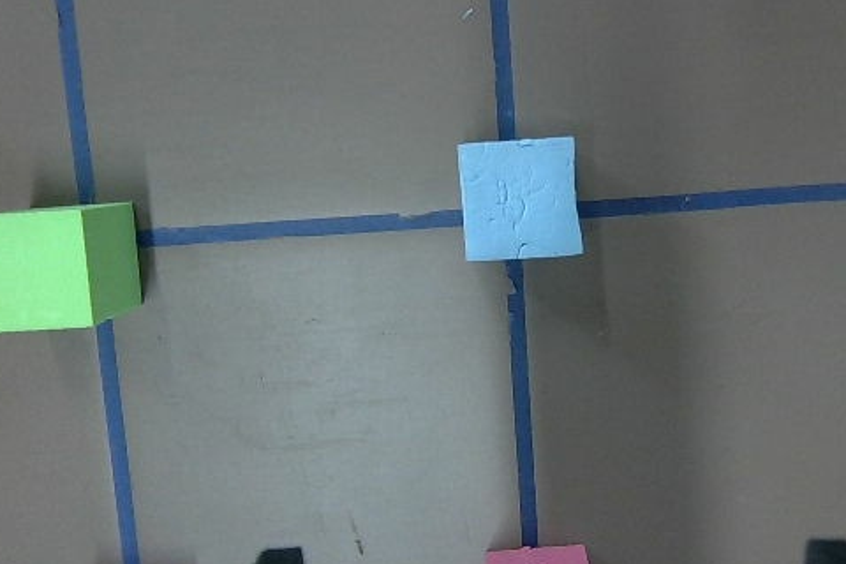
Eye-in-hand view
[request] I want to know the distance between the gripper fingertips and the block at (48,268).
1. 0.346 metres
2. 0.178 metres
3. 0.091 metres
4. 0.047 metres
[reply] 1. 0.346 metres
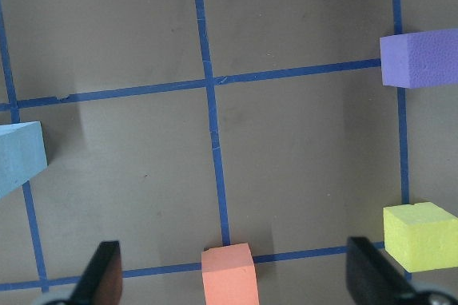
[request] I want to know the distance between the gripper fingertips and the block at (421,231).
1. 0.640 metres
2. 0.366 metres
3. 0.209 metres
4. 0.120 metres
[reply] 2. 0.366 metres
